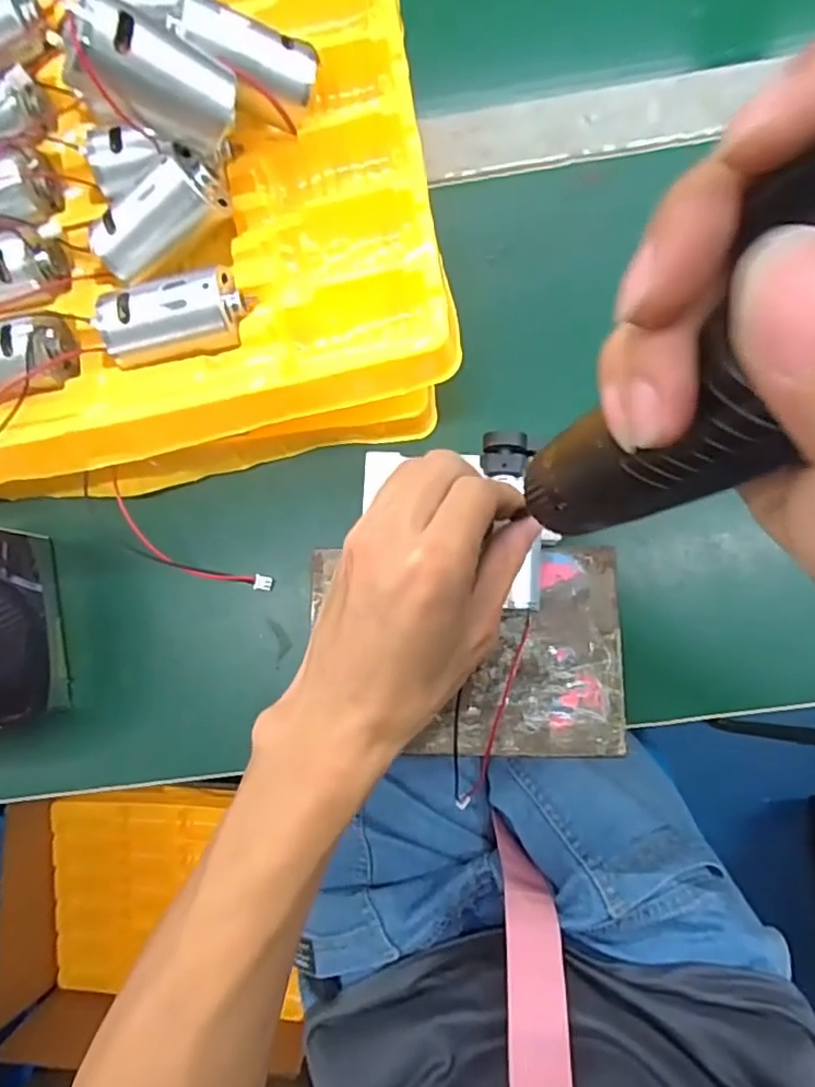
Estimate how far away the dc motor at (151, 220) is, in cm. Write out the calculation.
Endpoints: (104, 268), (214, 174)
Physical size ≈ 6.4 cm
Size in the image = √((214 - 104)² + (268 - 174)²) = 145 px
Focal length ≈ 650 px
Depth = focal length · physical size / size in the image = 650 · 6.4 / 145 = 28.7 cm
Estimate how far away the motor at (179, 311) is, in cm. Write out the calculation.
Endpoints: (98, 334), (245, 301)
Physical size ≈ 6.7 cm
Size in the image = √((245 - 98)² + (334 - 301)²) = 151 px
Depth = focal length · physical size / size in the image = 650 · 6.7 / 151 = 28.8 cm
